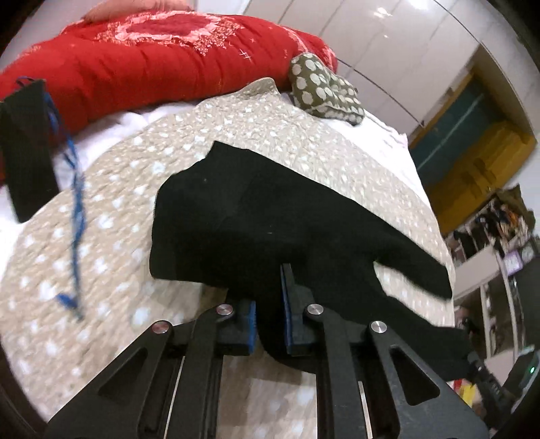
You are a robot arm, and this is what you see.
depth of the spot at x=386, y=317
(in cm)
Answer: 19.7 centimetres.
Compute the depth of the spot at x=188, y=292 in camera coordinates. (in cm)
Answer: 16.9 centimetres.
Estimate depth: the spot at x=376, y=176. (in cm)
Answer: 49.7 centimetres.
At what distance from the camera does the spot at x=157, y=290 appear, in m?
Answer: 0.157 metres.
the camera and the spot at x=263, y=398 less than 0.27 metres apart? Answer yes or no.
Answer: Yes.
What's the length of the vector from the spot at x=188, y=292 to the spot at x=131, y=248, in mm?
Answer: 69 millimetres.
